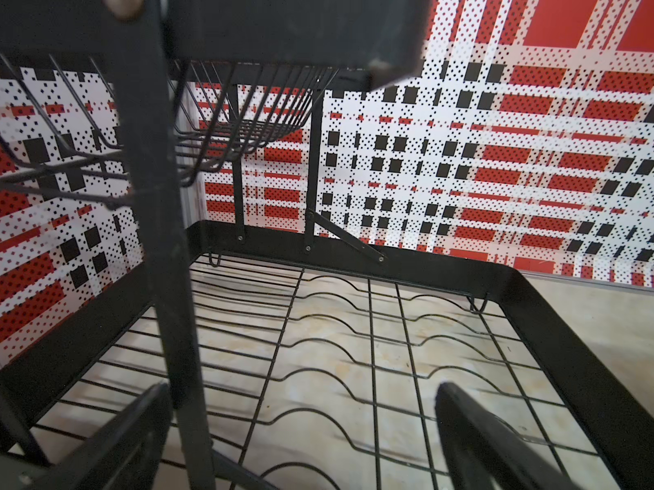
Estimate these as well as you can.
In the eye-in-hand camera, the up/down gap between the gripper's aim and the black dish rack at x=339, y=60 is 93 millimetres up.
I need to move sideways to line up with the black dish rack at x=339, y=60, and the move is 7 millimetres right.
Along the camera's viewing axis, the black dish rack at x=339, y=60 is 54 millimetres out.
